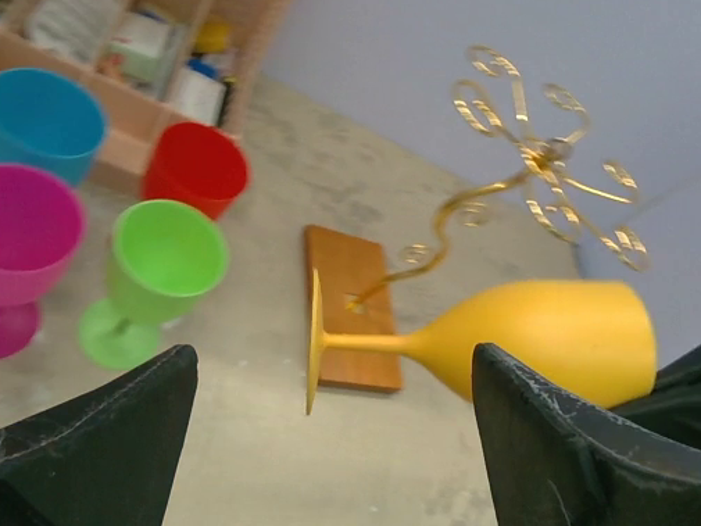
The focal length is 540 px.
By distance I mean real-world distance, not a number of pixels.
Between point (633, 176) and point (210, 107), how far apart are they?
2.611 ft

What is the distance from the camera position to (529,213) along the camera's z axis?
3.612 feet

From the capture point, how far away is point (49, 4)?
62.4 centimetres

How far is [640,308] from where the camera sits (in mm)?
264

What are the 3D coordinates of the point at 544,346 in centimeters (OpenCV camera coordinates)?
(9.3, 4.0, 25.5)

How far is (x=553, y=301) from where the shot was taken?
0.268 meters

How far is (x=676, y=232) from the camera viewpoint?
993 millimetres

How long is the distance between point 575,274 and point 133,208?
3.045ft

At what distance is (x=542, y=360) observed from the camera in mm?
255

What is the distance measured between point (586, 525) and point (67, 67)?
0.601 meters

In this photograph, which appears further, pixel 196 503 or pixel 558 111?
pixel 558 111

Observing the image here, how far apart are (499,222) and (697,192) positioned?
374mm

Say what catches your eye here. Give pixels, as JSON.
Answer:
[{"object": "wine glass rack", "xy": [350, 265]}]

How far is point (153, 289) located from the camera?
1.251ft

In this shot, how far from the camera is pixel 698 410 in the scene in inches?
9.55

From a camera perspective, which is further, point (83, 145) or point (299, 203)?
point (299, 203)

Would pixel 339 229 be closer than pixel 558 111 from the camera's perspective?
Yes

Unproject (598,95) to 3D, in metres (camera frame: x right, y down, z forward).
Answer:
(0.406, -0.275, 0.868)
